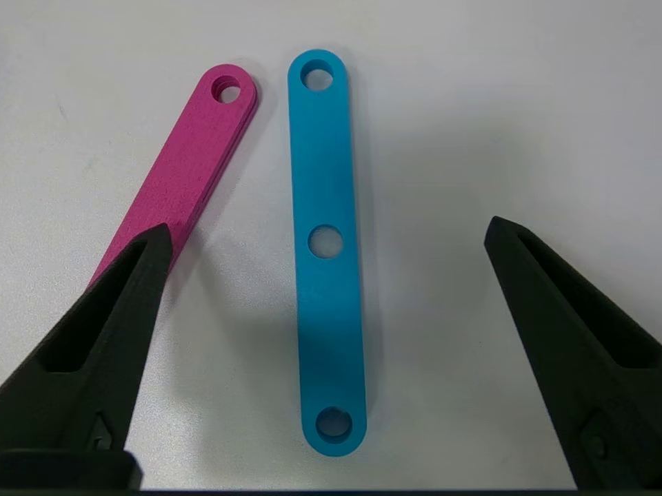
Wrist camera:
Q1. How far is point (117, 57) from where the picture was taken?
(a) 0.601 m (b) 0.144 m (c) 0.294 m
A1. b

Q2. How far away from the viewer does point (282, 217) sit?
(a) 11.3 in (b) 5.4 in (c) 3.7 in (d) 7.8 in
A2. b

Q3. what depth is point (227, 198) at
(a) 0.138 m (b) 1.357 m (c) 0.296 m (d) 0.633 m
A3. a

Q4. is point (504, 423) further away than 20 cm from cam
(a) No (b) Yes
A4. a

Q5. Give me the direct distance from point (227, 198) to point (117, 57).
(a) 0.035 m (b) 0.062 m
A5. b

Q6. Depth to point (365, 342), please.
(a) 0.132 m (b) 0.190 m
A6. a

